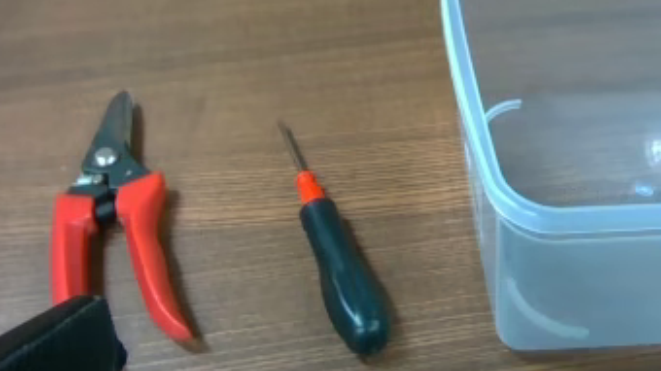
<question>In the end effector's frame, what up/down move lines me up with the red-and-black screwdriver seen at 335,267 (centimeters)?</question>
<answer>down by 10.4 cm</answer>
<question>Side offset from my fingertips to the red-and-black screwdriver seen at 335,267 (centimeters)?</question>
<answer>left by 3.4 cm</answer>
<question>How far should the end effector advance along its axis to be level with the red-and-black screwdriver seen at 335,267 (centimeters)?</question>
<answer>13.4 cm</answer>
